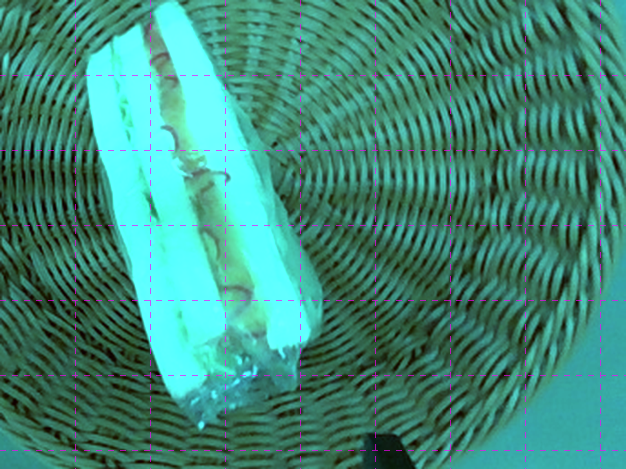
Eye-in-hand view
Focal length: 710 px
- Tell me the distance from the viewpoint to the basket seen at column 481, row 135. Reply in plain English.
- That's 31.5 cm.
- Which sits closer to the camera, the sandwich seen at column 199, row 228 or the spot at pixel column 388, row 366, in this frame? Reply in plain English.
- Closer: the sandwich seen at column 199, row 228
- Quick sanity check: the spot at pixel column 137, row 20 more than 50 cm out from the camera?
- no
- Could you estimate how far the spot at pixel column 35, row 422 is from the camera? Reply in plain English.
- The camera is 28.8 cm from the spot at pixel column 35, row 422.
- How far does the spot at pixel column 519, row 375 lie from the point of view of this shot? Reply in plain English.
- 29.5 cm, roughly.
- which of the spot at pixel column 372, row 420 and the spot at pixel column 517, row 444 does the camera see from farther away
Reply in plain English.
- The spot at pixel column 517, row 444.
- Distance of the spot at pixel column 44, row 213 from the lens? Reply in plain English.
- 30.5 cm.
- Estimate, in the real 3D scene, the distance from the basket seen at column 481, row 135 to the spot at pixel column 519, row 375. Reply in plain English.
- 10.1 cm
